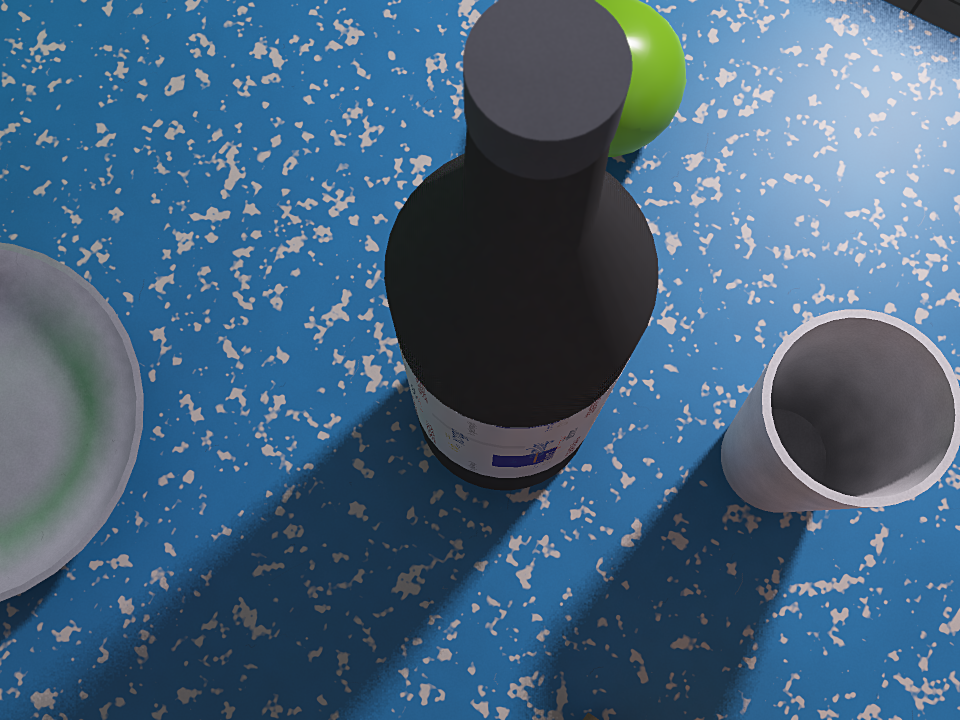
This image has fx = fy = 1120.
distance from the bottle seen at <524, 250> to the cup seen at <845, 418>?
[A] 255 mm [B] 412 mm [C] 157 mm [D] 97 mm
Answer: [A]
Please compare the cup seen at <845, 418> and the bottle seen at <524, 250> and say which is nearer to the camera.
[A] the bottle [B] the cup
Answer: [A]
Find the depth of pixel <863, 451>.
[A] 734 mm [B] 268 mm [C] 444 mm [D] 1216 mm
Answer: [C]
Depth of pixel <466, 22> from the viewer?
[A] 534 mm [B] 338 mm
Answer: [A]
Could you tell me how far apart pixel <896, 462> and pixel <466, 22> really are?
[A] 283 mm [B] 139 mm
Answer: [A]
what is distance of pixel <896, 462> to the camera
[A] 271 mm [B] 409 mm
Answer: [B]
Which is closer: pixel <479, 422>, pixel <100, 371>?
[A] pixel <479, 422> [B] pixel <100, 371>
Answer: [A]
